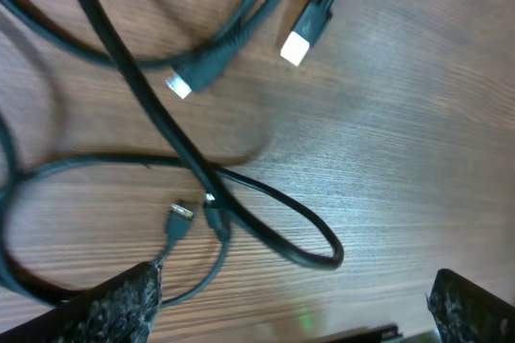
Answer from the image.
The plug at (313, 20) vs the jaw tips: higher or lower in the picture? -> higher
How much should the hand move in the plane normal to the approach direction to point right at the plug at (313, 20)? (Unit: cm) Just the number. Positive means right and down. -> [0.7, -7.3]
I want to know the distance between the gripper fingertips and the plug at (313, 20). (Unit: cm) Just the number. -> 12.9
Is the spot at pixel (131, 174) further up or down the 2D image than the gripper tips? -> up
